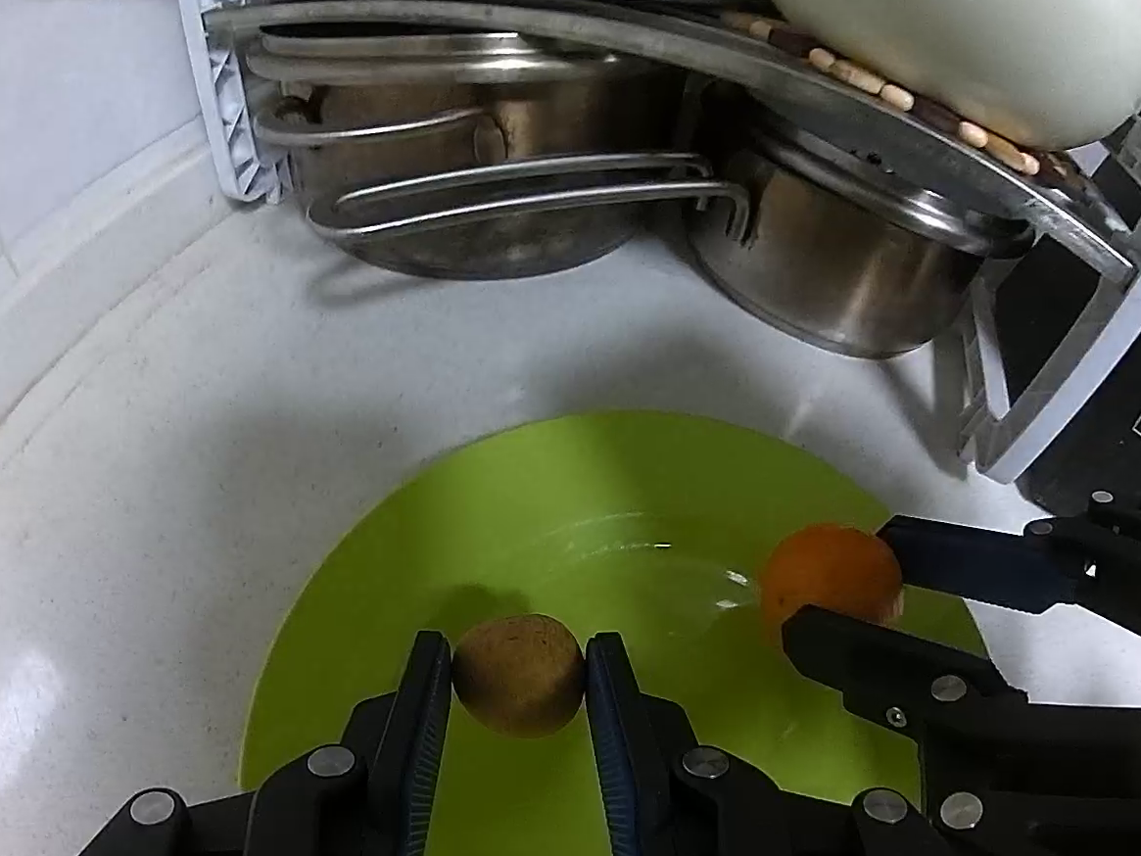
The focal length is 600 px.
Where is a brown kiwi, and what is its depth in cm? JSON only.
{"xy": [517, 677], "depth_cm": 11.1}
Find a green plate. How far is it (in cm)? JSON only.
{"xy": [368, 606], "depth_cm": 15.6}
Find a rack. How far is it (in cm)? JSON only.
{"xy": [231, 87], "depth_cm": 21.8}
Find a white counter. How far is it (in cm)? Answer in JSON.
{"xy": [35, 567], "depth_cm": 17.2}
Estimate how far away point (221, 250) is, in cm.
27.2
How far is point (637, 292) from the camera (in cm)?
25.6
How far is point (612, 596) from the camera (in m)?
0.172
